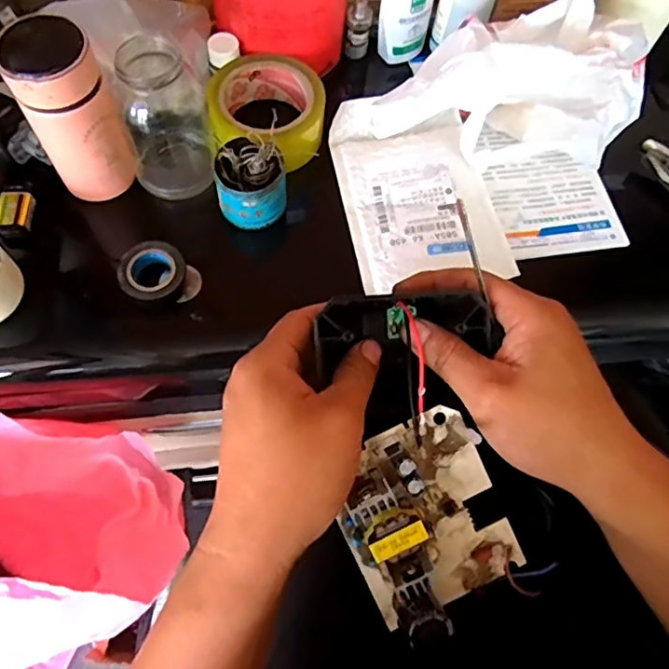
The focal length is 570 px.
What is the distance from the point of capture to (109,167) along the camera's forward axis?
18.13 inches

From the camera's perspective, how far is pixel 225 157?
44.6 centimetres

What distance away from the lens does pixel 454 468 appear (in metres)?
0.31

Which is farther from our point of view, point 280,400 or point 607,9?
point 607,9

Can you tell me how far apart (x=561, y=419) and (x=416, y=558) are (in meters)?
0.10

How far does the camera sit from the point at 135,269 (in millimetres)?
452

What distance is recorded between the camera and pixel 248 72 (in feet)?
1.68

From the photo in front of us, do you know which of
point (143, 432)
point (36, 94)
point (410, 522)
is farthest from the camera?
point (143, 432)

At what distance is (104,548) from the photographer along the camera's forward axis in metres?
0.58

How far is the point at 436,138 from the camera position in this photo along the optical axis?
509mm

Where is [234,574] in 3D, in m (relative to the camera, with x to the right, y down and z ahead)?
(-0.043, 0.101, 0.245)

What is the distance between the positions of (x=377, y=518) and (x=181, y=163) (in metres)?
0.33

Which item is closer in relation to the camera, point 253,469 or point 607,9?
point 253,469

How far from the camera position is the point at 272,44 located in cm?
49.6

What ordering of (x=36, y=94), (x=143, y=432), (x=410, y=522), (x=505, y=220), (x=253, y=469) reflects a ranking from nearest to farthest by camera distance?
(x=253, y=469), (x=410, y=522), (x=36, y=94), (x=505, y=220), (x=143, y=432)

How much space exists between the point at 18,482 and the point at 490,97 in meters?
0.56

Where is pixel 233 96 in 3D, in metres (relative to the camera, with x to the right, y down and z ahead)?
(-0.095, -0.223, 0.518)

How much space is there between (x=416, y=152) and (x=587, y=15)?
16.3cm

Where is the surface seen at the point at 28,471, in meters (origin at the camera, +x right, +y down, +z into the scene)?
(-0.301, 0.134, 0.558)

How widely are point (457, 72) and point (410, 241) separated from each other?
133 millimetres

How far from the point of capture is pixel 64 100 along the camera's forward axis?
1.279 feet

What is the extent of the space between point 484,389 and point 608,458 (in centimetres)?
6.3
